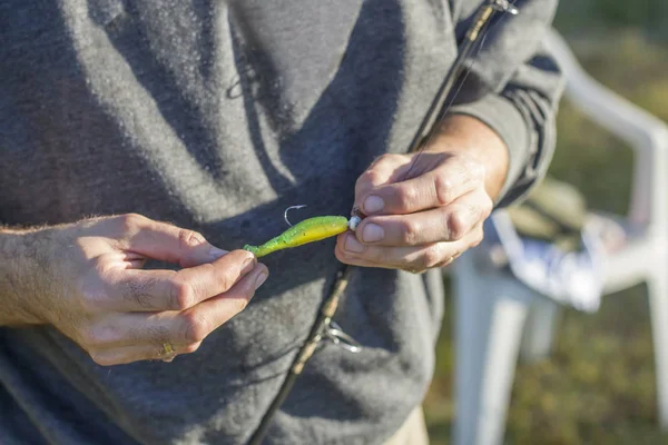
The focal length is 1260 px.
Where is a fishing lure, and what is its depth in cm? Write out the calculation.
Pixel: (305, 233)
Edge pixels: (244, 249), (359, 217)
Size in pixels = √((359 − 244)² + (249 − 217)²) = 119 px
Actual size ≈ 9.3 cm
Depth = focal length × actual size ÷ size in pixels = 1260 × 9.3 ÷ 119 = 98.5 cm
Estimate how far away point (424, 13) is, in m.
1.055
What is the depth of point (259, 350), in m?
1.049
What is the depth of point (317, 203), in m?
1.045
